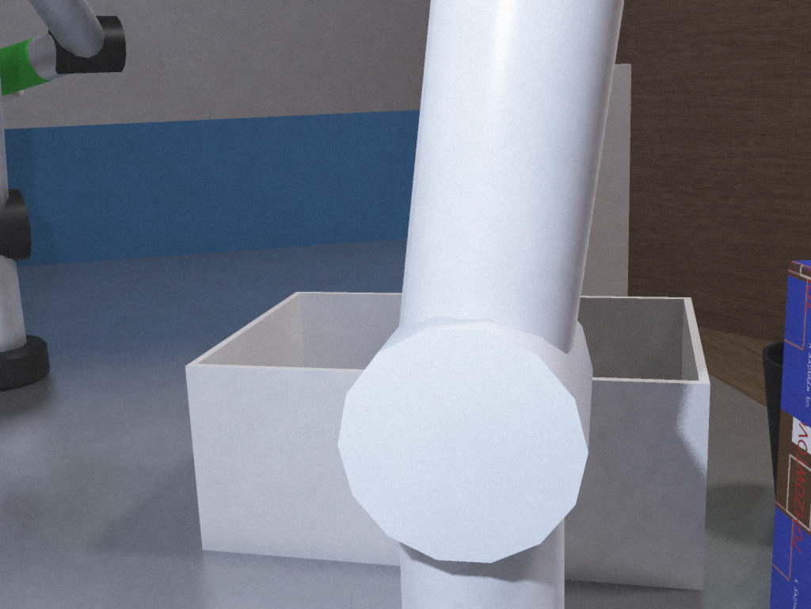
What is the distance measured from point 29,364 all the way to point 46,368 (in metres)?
0.027

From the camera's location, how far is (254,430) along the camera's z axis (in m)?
0.580

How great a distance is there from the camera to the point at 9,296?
94.8cm

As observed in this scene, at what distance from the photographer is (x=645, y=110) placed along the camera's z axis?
4.245 metres

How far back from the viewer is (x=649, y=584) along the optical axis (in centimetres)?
54.6

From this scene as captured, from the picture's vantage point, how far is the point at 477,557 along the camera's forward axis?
0.353 m

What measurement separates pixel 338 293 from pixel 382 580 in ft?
0.848

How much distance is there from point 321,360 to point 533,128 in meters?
0.469

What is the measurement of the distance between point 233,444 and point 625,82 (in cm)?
260.8

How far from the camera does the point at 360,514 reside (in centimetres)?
57.7

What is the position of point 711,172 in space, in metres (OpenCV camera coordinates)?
(1.273, -0.548, 4.040)

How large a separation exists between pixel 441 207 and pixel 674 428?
0.242m

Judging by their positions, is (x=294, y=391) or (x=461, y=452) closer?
(x=461, y=452)

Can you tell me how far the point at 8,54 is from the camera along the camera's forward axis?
1.240 m

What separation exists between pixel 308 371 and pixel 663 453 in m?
0.204

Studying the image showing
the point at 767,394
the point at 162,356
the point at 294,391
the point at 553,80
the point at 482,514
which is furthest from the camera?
the point at 162,356

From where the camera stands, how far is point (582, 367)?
383mm

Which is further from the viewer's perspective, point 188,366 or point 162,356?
point 162,356

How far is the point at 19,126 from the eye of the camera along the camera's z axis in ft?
11.329

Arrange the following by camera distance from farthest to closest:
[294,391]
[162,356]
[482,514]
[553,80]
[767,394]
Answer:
[162,356], [767,394], [294,391], [482,514], [553,80]

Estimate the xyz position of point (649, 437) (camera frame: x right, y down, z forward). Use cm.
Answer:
(13.2, 7.2, 52.6)

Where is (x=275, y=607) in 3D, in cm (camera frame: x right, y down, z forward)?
(-7.2, 16.8, 53.9)

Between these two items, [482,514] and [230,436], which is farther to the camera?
[230,436]
